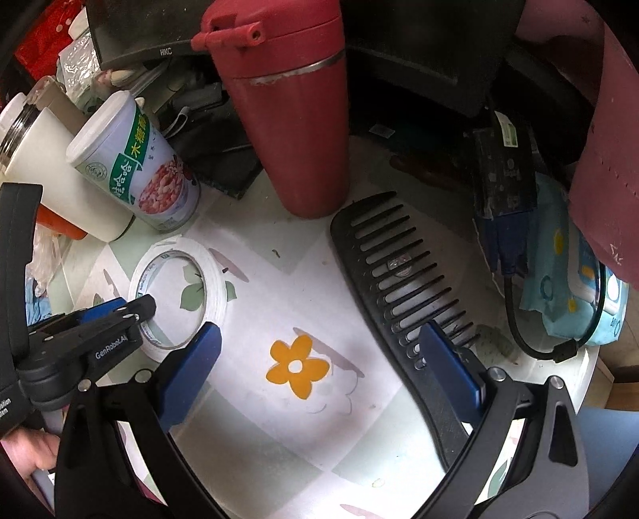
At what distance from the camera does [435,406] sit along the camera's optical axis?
0.126 m

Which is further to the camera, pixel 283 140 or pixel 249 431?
pixel 249 431

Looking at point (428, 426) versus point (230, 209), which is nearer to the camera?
point (428, 426)

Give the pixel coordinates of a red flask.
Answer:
(296, 120)

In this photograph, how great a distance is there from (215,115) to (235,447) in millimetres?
314

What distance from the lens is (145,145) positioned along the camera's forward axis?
12.3 centimetres

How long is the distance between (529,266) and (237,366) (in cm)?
20.4

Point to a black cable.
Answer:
[515, 331]

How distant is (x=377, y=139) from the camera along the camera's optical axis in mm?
188

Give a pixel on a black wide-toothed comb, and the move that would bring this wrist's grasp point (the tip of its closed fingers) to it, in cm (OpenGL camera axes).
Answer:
[383, 272], offset (4.1, 2.6, -3.2)

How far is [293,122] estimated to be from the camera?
0.095m

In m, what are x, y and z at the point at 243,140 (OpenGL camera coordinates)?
(-0.072, 0.107, -0.204)

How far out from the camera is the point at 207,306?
0.160 m

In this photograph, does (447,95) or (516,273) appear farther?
(516,273)

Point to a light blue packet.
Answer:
(559, 288)

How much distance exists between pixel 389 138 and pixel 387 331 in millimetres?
150

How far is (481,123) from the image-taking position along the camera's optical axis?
91 millimetres

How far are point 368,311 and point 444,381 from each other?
77mm

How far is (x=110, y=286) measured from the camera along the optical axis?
0.185 m

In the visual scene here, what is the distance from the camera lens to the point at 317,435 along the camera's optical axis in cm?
13.2

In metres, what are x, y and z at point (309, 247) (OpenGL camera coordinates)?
(-0.008, 0.006, -0.177)
